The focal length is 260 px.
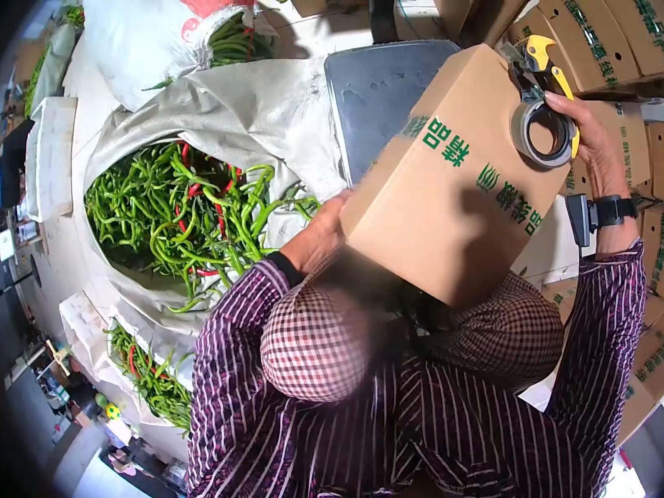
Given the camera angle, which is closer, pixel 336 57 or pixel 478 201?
pixel 478 201

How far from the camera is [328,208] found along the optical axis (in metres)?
0.413

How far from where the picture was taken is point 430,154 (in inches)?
11.12

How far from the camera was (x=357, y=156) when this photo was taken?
482mm

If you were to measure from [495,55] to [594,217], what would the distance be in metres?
0.251

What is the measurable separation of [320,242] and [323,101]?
325 mm

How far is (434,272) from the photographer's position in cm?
33.4

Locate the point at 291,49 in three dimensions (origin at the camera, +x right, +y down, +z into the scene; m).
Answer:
(-0.117, -0.499, 0.494)

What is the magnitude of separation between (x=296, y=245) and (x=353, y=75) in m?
0.358

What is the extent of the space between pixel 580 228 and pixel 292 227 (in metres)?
0.573

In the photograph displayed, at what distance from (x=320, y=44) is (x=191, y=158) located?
16.46 inches

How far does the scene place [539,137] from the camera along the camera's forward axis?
245 mm

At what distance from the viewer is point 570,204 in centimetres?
21.5

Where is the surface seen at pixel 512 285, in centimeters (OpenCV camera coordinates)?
(25.2, 5.6, 29.2)

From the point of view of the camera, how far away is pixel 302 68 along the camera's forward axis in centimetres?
45.8

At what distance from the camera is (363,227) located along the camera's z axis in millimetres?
321

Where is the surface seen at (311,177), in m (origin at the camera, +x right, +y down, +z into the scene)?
(-0.047, -0.154, 0.539)

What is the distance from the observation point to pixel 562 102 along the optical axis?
0.158 meters

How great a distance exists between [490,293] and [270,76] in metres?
0.589

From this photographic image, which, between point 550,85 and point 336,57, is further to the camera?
point 336,57
